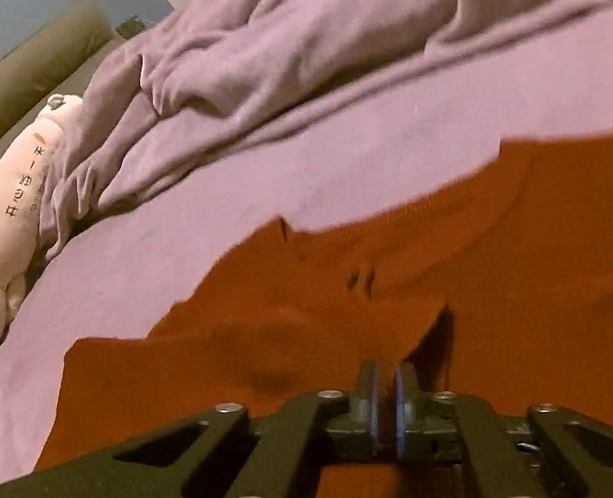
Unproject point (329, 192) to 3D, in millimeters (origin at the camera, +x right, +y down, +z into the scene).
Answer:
(18, -45, 371)

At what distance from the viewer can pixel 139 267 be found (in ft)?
1.692

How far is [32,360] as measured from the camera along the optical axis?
22.10 inches

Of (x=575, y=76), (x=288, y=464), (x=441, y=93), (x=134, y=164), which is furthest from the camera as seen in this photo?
(x=134, y=164)

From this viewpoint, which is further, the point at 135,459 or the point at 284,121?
the point at 284,121

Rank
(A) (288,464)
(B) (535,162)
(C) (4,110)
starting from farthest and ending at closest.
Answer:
(C) (4,110) → (B) (535,162) → (A) (288,464)

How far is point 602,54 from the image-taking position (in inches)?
11.22

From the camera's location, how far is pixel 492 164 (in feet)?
0.852

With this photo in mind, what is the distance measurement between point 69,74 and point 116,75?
3.611 ft

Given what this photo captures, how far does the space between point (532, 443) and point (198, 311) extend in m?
0.305

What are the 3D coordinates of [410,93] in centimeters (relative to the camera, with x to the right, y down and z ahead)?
(9.5, -14.9, 41.4)

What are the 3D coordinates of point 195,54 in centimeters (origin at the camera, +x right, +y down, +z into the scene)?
(-18.9, -31.2, 68.8)

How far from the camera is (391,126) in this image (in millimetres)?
388

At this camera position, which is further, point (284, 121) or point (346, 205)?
point (284, 121)

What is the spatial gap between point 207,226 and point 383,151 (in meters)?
0.205

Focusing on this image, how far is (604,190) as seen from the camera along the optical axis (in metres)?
0.191

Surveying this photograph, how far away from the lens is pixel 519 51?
0.361 metres

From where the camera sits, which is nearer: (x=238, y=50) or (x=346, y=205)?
(x=346, y=205)

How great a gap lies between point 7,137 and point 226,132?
1248 mm

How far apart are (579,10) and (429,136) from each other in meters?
0.217

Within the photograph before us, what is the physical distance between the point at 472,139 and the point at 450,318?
0.526 ft

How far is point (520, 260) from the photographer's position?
20.0cm

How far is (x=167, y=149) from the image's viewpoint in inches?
26.11
